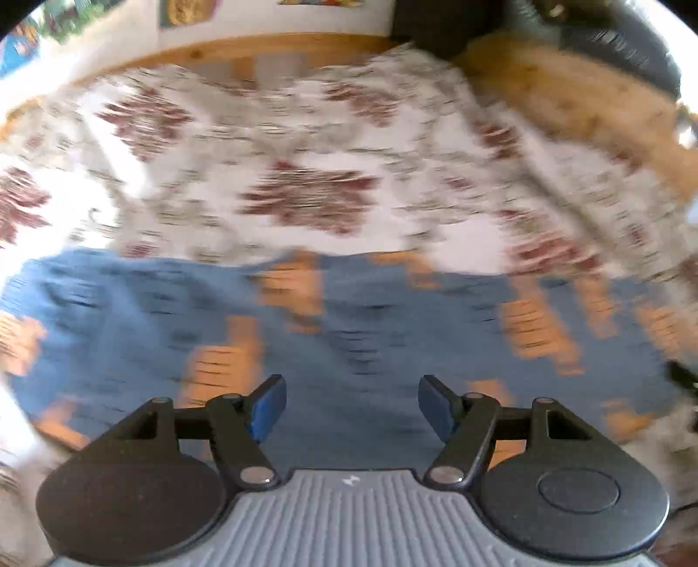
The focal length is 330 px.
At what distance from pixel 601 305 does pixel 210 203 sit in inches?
17.39

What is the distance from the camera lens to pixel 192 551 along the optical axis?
0.115 feet

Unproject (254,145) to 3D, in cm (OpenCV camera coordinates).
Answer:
(-13.8, -22.4, 40.4)

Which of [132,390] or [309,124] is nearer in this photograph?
[132,390]

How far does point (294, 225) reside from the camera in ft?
1.049

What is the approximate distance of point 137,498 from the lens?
0.043m

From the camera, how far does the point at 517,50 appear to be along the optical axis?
0.508 m

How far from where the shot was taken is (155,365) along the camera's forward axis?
0.190m

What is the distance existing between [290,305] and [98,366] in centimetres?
15.0

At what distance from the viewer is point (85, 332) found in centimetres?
17.6

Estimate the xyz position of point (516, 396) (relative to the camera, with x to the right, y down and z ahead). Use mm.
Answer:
(112, 63, 196)

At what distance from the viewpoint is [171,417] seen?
7.7 cm

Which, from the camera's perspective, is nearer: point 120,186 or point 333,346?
point 333,346

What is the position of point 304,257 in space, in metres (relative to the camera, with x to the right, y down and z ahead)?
(-0.041, -0.039, 0.270)

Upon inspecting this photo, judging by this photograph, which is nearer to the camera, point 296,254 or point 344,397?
point 344,397

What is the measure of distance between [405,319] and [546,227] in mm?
242

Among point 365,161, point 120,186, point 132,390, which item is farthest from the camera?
point 365,161

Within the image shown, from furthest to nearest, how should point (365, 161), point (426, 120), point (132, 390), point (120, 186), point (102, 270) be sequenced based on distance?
point (426, 120), point (365, 161), point (120, 186), point (102, 270), point (132, 390)

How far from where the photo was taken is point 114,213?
284mm

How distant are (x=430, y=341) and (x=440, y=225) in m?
0.158

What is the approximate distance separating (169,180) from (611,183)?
24.25 inches

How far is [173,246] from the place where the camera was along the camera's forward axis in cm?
28.1

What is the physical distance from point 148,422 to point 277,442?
0.334 feet
